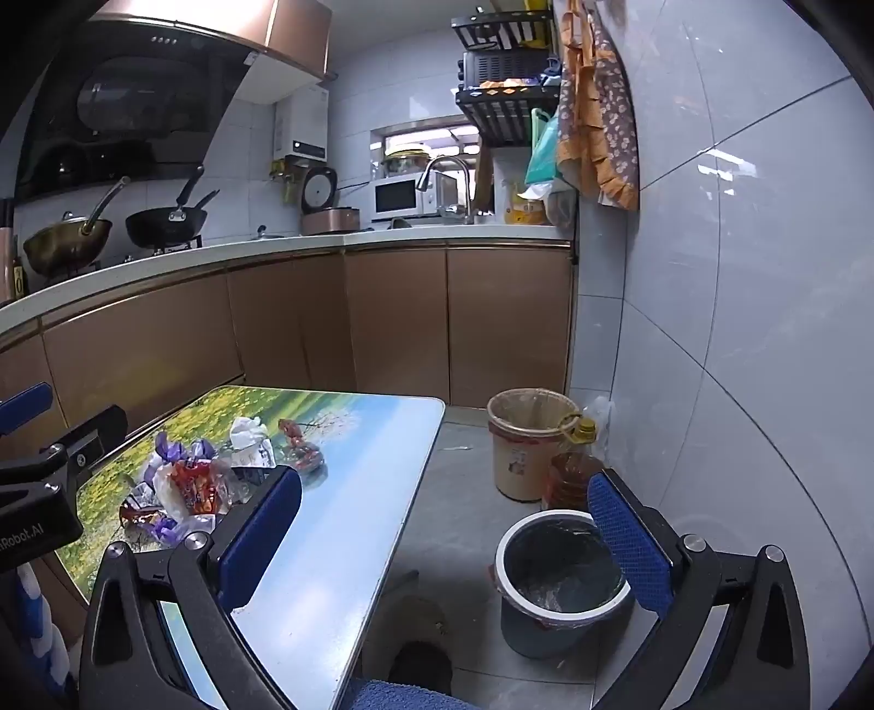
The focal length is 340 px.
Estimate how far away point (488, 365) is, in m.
1.28
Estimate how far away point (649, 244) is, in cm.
59.7
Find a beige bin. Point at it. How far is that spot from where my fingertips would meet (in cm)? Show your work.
Where the fingertips would meet: pixel (447, 465), depth: about 12.9 cm
Beige bin: pixel (529, 410), depth: about 106.9 cm
Ahead = object depth - fingertip depth = 106.9 - 12.9 = 94.0 cm
Right of the fingertips: about 27.3 cm
Down from the fingertips: about 8.6 cm
Distance = sqrt(ahead^2 + right^2 + down^2) = sqrt(94.0^2 + 27.3^2 + 8.6^2) = 98.3 cm
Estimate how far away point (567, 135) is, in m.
0.68
